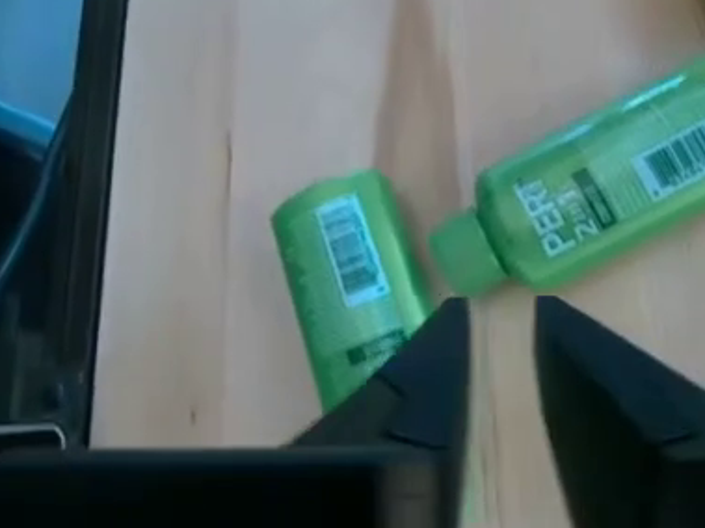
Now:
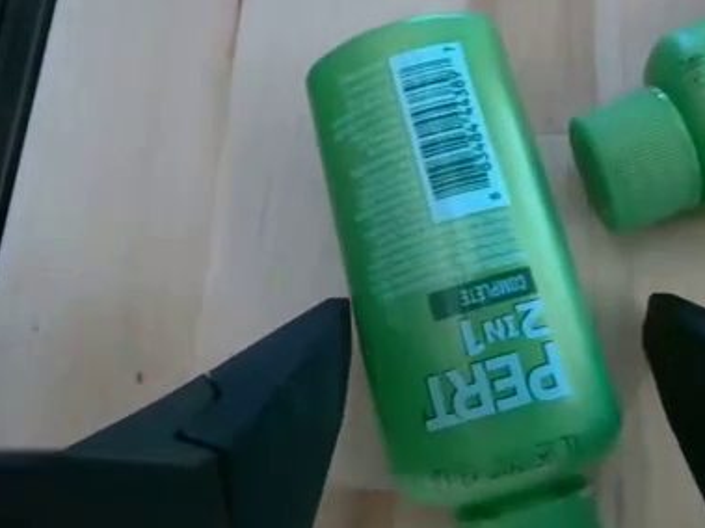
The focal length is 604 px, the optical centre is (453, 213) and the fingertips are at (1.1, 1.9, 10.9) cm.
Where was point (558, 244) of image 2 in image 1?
[425, 310]
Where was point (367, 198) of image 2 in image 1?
[309, 296]
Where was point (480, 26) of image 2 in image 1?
[372, 177]
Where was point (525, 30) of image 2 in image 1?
[412, 162]
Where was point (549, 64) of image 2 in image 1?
[428, 184]
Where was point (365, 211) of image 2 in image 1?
[309, 304]
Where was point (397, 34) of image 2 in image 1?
[319, 191]
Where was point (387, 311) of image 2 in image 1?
[325, 362]
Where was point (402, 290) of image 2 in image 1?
[333, 349]
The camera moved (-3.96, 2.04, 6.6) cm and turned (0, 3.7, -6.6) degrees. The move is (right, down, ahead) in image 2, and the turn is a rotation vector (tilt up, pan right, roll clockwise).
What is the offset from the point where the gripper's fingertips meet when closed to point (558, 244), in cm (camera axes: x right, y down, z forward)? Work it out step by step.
In image 1: (425, 310)
Lens distortion: small
Corrected for the turn = (425, 310) rotated by (0, -3.7, 6.6) degrees = (375, 304)
Disparity in x = 375 − 558 = -183 px
Pixels from centre = 375 − 453 = -78 px
Depth = (focal length × move right − pixels from centre × move ahead) / disparity = (604 × (-3.96) − (-78) × 6.6) / (-183) = (-2391.84 − (-514.8)) / (-183) = -1877.04 / (-183) = 10.3 cm
Right of the camera = (x − centre x) × depth / focal length = (558 − 453) × 10.3 / 604 = 1.8 cm
Down from the camera = (y − centre y) × depth / focal length = (244 − 213) × 10.3 / 604 = 0.5 cm
Offset = (right, down, depth) − fingertips = (1.8, 0.5, 10.3) − (1.1, 1.9, 10.9) = (0.7, -1.4, -0.6) cm
If I closed now, would that point be between the fingertips? maybe
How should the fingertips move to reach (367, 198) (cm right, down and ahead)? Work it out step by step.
In image 1: (309, 296)
Lens distortion: small
Corrected for the turn = (309, 296) rotated by (0, -3.7, 6.6) degrees = (258, 278)
Disparity in x = 258 − 367 = -109 px
Pixels from centre = 258 − 453 = -195 px
Depth = (focal length × move right − pixels from centre × move ahead) / disparity = (604 × (-3.96) − (-195) × 6.6) / (-109) = (-2391.84 − (-1287)) / (-109) = -1104.84 / (-109) = 10.1 cm
Right of the camera = (x − centre x) × depth / focal length = (367 − 453) × 10.1 / 604 = -1.4 cm
Down from the camera = (y − centre y) × depth / focal length = (198 − 213) × 10.1 / 604 = -0.3 cm
Offset = (right, down, depth) − fingertips = (-1.4, -0.3, 10.1) − (1.1, 1.9, 10.9) = (-2.5, -2.2, -0.8) cm
If I closed now, would that point be between the fingertips? no
